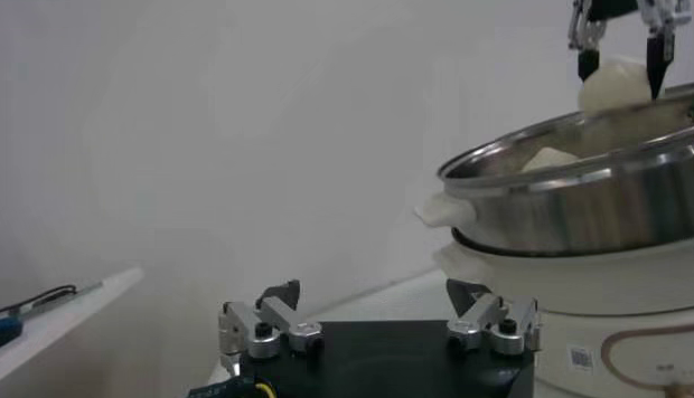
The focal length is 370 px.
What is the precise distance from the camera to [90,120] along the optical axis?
0.624 m

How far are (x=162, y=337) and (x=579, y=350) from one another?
0.684 m

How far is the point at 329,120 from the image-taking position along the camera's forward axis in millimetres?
656

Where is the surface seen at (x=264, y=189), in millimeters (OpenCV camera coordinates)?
(-148, -17, 665)

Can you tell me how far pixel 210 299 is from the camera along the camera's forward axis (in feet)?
2.265

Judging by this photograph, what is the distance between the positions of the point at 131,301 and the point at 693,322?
2.548 ft

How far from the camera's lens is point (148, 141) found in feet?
2.089

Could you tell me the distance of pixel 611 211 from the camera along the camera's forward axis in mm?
250

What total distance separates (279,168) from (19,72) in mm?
441

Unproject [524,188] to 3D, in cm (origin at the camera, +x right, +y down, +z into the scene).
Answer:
(13.7, -0.8, 28.0)

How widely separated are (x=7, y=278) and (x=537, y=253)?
84.0cm

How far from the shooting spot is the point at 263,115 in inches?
25.44

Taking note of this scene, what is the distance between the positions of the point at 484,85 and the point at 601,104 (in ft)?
0.921

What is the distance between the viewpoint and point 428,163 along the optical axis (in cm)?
68.2

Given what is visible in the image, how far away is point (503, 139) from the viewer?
1.625 feet

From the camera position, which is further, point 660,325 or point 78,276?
point 78,276

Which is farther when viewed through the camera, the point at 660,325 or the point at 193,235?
the point at 193,235

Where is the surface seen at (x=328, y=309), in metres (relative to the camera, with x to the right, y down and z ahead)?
(-0.035, 0.210, 0.702)

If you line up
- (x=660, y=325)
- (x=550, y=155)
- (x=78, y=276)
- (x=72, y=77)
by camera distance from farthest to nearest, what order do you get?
1. (x=78, y=276)
2. (x=72, y=77)
3. (x=550, y=155)
4. (x=660, y=325)

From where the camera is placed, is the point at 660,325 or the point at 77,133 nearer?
the point at 660,325

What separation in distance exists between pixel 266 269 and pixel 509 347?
1.931 feet

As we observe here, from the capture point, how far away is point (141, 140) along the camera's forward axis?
636 mm

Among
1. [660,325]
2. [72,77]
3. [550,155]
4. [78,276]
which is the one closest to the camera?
[660,325]
